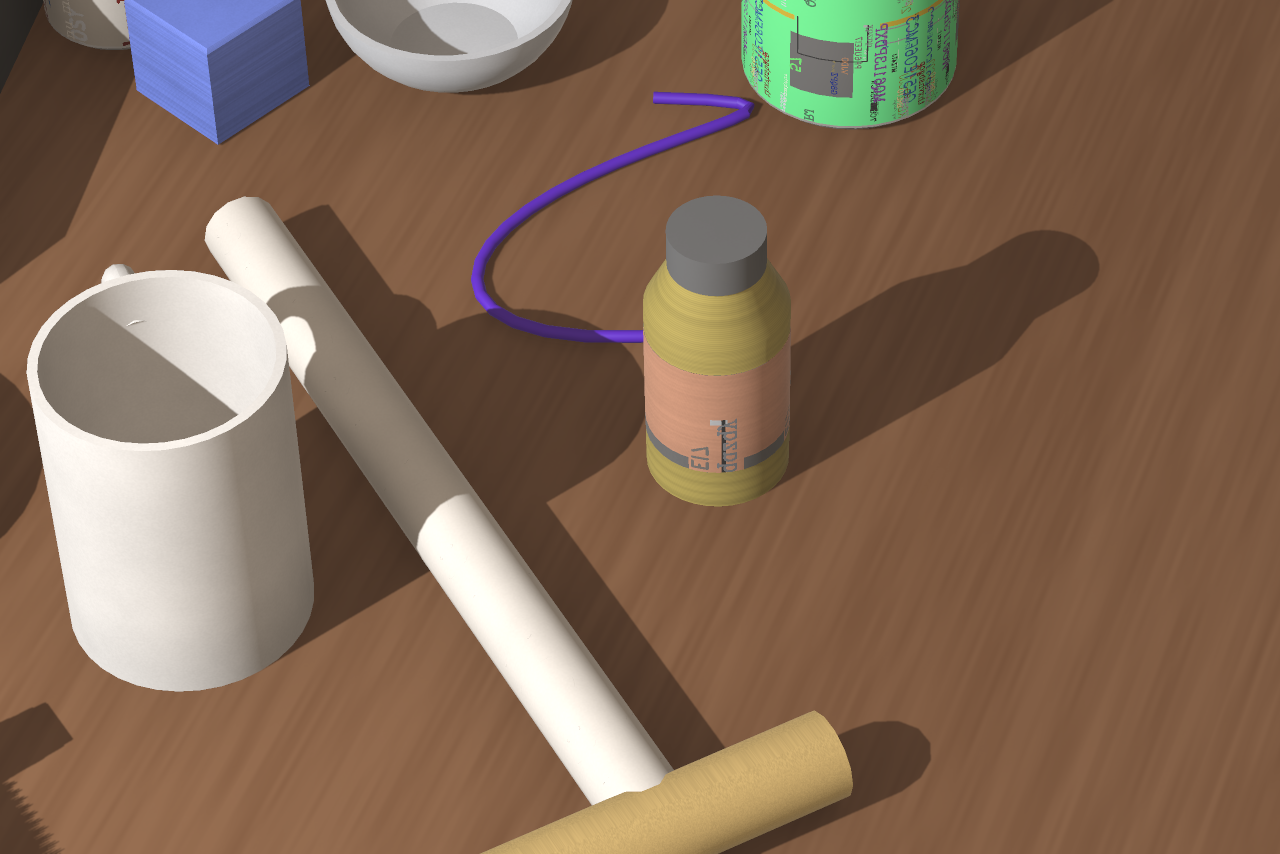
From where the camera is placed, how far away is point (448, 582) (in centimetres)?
117.3

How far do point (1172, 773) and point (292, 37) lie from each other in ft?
1.35

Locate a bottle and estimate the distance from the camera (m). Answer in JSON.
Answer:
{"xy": [717, 357], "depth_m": 1.170}

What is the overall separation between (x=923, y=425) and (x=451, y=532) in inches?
6.36

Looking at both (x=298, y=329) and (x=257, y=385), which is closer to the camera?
(x=257, y=385)

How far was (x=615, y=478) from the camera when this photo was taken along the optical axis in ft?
4.02

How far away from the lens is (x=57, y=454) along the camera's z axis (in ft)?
3.65

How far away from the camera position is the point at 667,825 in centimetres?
109.6

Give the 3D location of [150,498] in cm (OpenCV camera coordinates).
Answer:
(-13.8, 2.0, 110.8)

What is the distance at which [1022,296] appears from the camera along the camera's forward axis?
128.0 cm

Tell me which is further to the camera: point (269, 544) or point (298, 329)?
point (298, 329)

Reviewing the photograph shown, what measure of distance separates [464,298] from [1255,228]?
26.2cm

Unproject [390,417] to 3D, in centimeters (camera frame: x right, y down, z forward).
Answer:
(-7.7, -0.3, 121.0)

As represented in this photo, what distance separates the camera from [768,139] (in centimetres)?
133.6

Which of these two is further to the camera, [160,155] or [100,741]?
[160,155]

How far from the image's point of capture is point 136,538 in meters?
1.12

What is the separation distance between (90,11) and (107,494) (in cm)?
30.0

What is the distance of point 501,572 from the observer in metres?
1.16
